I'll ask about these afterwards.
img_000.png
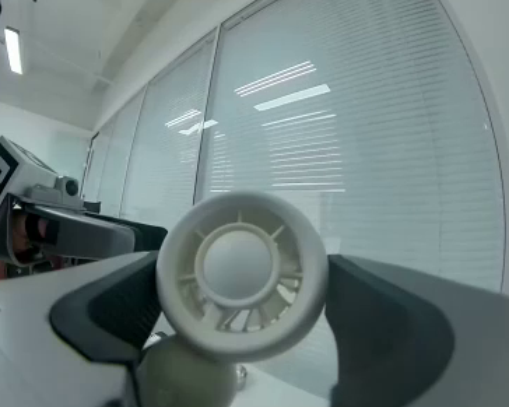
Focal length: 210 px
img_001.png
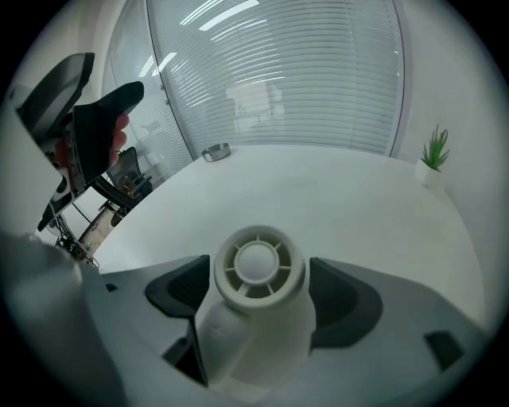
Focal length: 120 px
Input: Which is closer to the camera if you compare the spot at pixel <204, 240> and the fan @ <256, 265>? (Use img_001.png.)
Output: the fan @ <256, 265>
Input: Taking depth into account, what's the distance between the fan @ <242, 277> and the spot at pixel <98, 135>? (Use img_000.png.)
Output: 4.06m
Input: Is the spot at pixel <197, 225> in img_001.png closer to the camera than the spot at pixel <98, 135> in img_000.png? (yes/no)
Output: yes
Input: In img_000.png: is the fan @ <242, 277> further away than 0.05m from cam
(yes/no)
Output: yes
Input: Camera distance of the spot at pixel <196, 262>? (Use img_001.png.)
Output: 0.07m
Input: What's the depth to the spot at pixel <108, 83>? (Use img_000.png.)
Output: 2.91m
